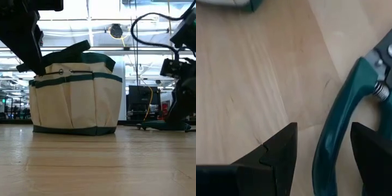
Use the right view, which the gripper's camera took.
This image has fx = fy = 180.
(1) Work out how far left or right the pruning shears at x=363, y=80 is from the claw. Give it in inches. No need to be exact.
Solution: Estimate: 1 in right.
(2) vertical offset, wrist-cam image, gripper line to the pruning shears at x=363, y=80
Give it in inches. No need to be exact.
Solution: Around 1 in up, I think.
